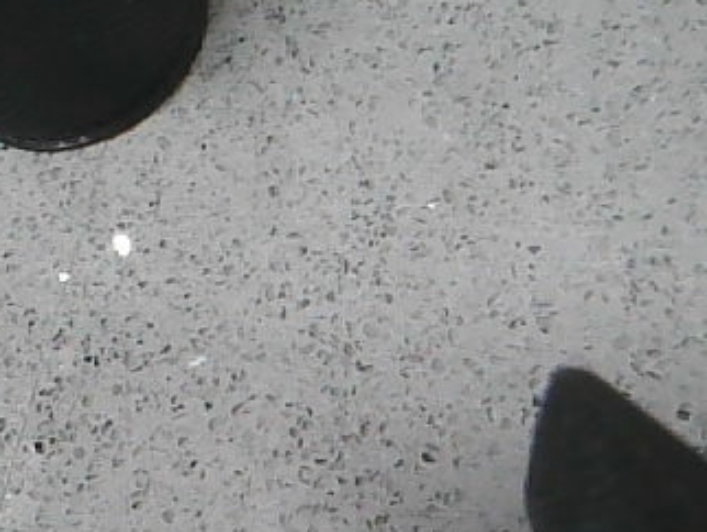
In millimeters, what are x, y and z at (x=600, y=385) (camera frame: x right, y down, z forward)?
(24, 12, 111)

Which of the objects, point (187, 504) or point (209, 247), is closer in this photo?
point (187, 504)

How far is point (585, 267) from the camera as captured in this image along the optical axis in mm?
261

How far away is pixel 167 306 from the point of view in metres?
0.28

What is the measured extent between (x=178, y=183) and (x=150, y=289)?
31 millimetres

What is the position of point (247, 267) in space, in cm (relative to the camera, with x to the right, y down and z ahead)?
(-2.7, 0.0, 27.7)

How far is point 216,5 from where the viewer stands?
1.018ft

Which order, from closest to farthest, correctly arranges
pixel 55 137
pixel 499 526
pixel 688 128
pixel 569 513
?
pixel 569 513 < pixel 499 526 < pixel 688 128 < pixel 55 137

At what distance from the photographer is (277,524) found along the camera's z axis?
253mm

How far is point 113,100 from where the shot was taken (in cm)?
29.0

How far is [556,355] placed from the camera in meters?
0.26

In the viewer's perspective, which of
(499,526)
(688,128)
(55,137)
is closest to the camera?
(499,526)

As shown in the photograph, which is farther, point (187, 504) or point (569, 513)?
point (187, 504)

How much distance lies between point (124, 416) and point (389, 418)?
0.218ft

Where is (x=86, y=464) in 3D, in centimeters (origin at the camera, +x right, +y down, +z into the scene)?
(-6.6, 4.9, 26.6)

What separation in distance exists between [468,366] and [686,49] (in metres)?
0.10

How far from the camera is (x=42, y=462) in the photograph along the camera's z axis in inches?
10.55

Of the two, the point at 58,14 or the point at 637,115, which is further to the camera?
the point at 637,115

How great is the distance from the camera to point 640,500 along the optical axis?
9.2 centimetres

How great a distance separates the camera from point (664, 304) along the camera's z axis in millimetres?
255

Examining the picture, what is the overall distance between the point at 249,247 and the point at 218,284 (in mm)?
13

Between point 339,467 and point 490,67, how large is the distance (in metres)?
0.11

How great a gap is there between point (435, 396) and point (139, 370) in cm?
7.5
